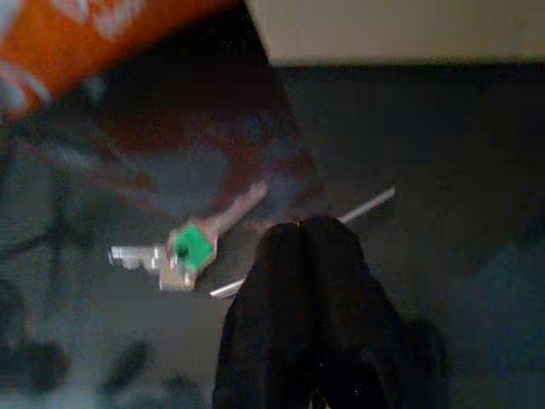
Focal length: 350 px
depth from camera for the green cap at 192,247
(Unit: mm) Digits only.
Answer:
143
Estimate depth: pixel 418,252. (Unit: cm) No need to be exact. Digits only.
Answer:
11
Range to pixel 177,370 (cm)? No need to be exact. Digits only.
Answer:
13
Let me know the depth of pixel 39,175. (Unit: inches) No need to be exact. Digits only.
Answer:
8
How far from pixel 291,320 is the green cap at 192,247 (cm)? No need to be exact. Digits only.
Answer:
9
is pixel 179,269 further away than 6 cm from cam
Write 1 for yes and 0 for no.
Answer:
1
